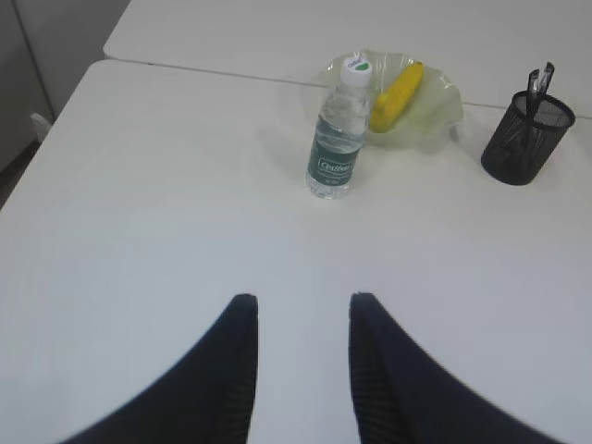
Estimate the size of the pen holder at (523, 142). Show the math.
Physical span ≈ 13.0 cm
Opposite edges: (504, 182), (550, 96)
Span in pixels = √((550 − 504)² + (182 − 96)²) = 98 px
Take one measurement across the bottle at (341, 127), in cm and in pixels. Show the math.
Physical span ≈ 5.3 cm
Opposite edges: (318, 122), (364, 132)
Span in pixels = √((364 − 318)² + (132 − 122)²) = 47 px
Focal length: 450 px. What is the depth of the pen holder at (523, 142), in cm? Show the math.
Depth = focal length × physical span / span in pixels = 450 × 13.0 / 98 = 59.7 cm
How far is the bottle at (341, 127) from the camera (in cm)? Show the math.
Depth = focal length × physical span / span in pixels = 450 × 5.3 / 47 = 50.7 cm
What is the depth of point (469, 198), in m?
0.62
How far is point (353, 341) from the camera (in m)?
0.11
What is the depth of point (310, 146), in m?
0.64
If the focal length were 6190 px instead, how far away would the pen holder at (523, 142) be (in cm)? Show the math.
Depth = focal length × physical span / span in pixels = 6190 × 13.0 / 98 = 821.1 cm
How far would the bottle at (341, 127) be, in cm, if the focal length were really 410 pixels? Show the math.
Depth = focal length × physical span / span in pixels = 410 × 5.3 / 47 = 46.2 cm
